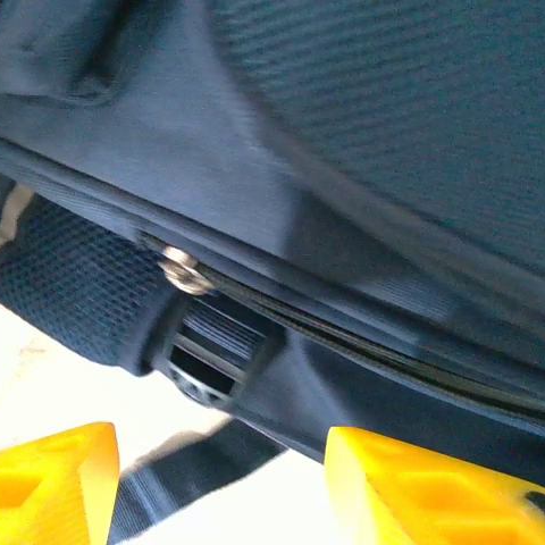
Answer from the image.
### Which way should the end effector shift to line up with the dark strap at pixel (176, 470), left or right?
Left.

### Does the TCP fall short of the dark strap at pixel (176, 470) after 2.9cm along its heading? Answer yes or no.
Yes.

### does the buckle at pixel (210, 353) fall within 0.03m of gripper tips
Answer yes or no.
No.

